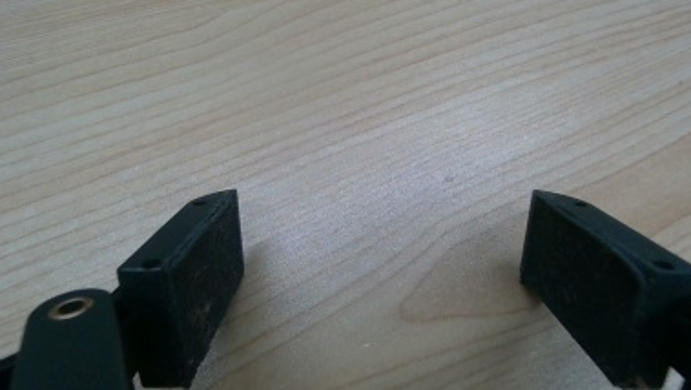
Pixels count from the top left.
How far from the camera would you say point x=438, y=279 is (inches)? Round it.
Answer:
5 inches
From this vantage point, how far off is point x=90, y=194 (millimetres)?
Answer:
121 millimetres
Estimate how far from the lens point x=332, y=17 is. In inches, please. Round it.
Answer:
7 inches
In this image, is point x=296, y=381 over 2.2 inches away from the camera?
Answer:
Yes
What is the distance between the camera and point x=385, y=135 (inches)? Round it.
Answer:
6 inches
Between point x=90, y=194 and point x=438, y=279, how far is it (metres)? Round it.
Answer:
0.11 metres
